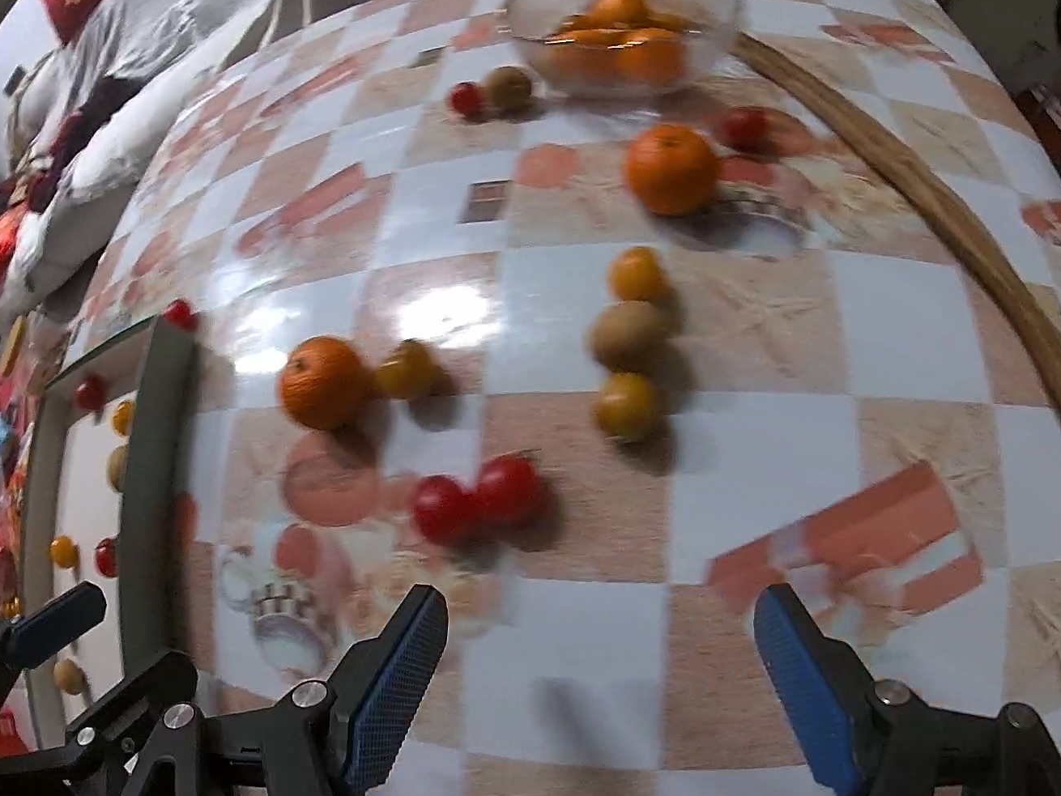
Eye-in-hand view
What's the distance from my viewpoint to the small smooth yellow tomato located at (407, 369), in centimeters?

16.0

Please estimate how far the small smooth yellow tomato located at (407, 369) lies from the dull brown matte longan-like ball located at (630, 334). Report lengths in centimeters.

7.6

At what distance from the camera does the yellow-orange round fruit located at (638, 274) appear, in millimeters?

158

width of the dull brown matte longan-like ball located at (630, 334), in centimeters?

2.5

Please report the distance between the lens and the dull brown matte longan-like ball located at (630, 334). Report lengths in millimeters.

149

